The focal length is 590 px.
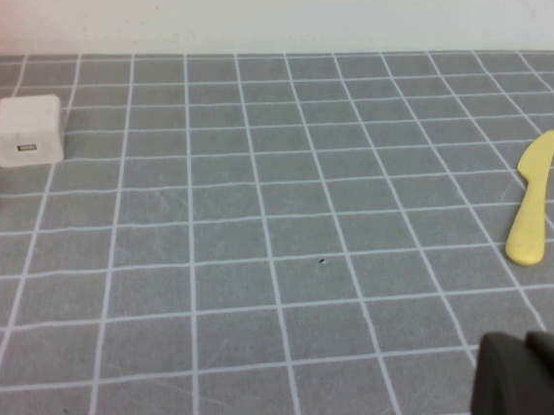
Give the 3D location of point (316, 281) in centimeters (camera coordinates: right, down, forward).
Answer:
(2.8, 5.2, 41.4)

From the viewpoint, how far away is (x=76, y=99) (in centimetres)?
58.0

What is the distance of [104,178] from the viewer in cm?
48.9

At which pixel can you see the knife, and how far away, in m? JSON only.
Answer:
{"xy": [533, 200], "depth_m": 0.498}

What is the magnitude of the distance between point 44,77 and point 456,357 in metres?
0.478

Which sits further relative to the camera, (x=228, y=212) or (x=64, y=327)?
(x=228, y=212)

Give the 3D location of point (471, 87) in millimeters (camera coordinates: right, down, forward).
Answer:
(214, -133, 654)

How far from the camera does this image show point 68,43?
654mm

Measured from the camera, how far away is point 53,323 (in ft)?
1.225

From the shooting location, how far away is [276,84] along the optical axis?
632 mm

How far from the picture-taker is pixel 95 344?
1.190ft

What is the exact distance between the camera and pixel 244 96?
23.85 inches

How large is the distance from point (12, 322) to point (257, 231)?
6.95 inches

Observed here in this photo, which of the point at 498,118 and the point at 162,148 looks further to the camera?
the point at 498,118

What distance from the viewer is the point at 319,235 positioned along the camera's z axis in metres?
0.450

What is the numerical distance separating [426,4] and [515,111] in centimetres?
16.8

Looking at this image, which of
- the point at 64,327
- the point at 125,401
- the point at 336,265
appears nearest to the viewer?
the point at 125,401

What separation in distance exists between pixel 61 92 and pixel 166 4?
149 millimetres
